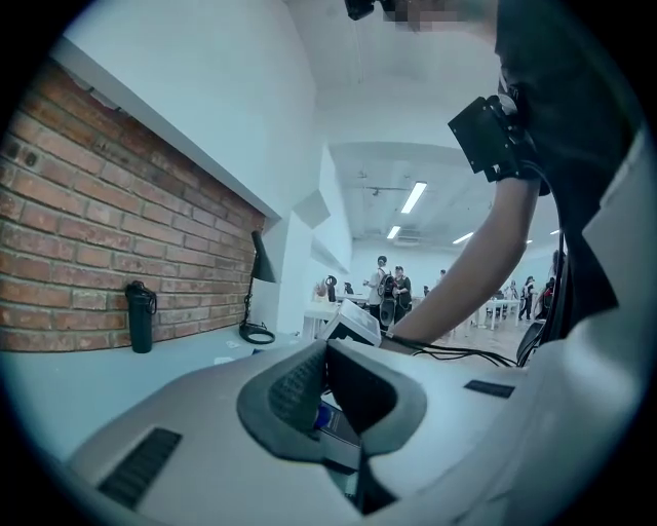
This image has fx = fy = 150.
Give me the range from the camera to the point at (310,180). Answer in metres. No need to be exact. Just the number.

0.97

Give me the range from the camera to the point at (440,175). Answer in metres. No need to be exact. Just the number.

2.42

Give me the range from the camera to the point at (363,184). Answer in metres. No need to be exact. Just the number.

3.17

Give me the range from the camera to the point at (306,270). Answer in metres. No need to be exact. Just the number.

1.25

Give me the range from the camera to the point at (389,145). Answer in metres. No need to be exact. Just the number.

1.06

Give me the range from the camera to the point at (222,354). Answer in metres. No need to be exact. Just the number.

0.43

